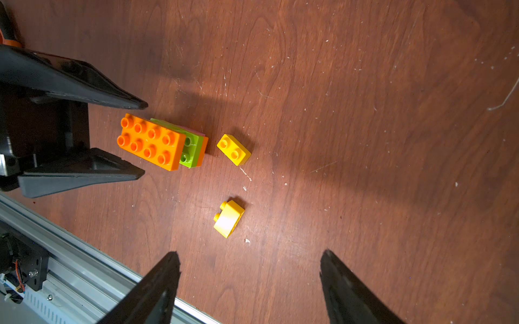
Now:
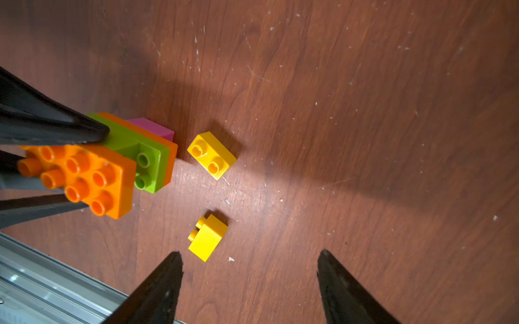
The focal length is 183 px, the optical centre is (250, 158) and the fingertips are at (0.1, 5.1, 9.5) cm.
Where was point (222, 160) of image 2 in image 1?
[241, 150]
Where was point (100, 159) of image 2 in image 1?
[166, 129]
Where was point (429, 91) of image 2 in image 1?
[380, 94]
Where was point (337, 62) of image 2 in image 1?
[316, 82]
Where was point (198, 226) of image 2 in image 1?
[221, 208]
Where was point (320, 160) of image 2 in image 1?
[312, 149]
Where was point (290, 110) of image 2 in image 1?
[287, 116]
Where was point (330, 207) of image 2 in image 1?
[323, 186]
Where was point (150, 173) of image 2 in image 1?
[189, 152]
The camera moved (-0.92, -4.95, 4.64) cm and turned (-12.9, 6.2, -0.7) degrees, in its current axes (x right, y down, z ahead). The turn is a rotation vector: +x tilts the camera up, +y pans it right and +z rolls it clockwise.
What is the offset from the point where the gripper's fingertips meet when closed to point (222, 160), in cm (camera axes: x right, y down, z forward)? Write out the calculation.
Match in image 1: (241, 150)
Lens distortion: small
Without the rotation = (241, 150) rotated by (12.9, -6.2, 0.7) degrees = (221, 107)
Shift in y = 107 - 160 = -53 px
Pixels from centre = 107 - 158 = -51 px
Depth = (focal length * move down - pixels from centre * move ahead) / shift = (183 * (-4.95) - (-51) * 4.64) / (-53) = (-905.85 - (-236.64)) / (-53) = -669.21 / (-53) = 12.6 cm
Right of the camera = (x - centre x) * depth / focal length = (222 - 250) * 12.6 / 183 = -1.9 cm
Down from the camera = (y - centre y) * depth / focal length = (160 - 158) * 12.6 / 183 = 0.1 cm
Offset = (right, down, depth) - fingertips = (-1.9, 0.1, 12.6) - (0.1, 5.1, 9.5) = (-2.0, -5.0, 3.1) cm
Would the fingertips close on that exact spot? no
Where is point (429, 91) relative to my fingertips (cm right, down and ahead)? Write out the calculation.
Match in image 1: (380, 94)
Lens distortion: small
Without the rotation = (380, 94) rotated by (12.9, -6.2, 0.7) degrees = (365, 51)
Shift in x = 365 - 429 = -64 px
Pixels from centre = 365 - 250 = 115 px
Depth = (focal length * move right - pixels from centre * move ahead) / shift = (183 * (-0.92) - 115 * 4.64) / (-64) = (-168.36 - 533.6) / (-64) = -701.96 / (-64) = 11.0 cm
Right of the camera ~ 10.8 cm
Down from the camera ~ -3.8 cm
Offset = (right, down, depth) - fingertips = (10.8, -3.8, 11.0) - (0.1, 5.1, 9.5) = (10.7, -8.9, 1.5) cm
Would the fingertips close on that exact spot? no
